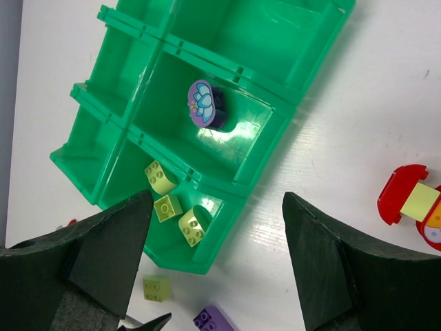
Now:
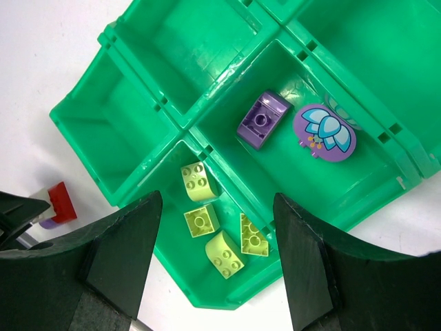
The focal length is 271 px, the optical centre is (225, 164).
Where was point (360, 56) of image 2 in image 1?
[239, 46]
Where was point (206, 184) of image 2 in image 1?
[162, 175]
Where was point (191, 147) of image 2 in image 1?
[133, 140]
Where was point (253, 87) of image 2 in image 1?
[169, 90]
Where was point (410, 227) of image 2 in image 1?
[317, 154]
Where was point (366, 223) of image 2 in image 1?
[285, 163]
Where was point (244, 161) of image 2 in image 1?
[179, 144]
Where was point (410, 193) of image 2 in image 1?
[304, 125]
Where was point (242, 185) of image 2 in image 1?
[167, 152]
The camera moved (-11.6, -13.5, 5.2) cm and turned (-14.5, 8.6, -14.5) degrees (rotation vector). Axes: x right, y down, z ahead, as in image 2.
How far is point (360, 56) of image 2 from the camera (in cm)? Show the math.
Match in image 1: (239, 46)
Lens distortion: small
With the camera's turn undone = (239, 46) rotated by (14.5, -8.6, 14.5) degrees = (241, -43)
Parallax in x = 241 - 360 = -119 px
Pixels from centre = 241 - 225 = 16 px
Depth = (focal length * move right - pixels from centre * move ahead) / parallax = (271 * (-11.6) - 16 * 5.2) / (-119) = (-3143.6 - 83.2) / (-119) = -3226.8 / (-119) = 27.1 cm
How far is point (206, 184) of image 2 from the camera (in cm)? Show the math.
Match in image 1: (162, 175)
Lens distortion: small
With the camera's turn undone = (162, 175) rotated by (14.5, -8.6, 14.5) degrees = (123, 82)
Parallax in y = 82 - 184 = -102 px
Pixels from centre = 82 - 164 = -82 px
Depth = (focal length * move down - pixels from centre * move ahead) / parallax = (271 * (-13.5) - (-82) * 5.2) / (-102) = (-3658.5 - (-426.4)) / (-102) = -3232.1 / (-102) = 31.7 cm
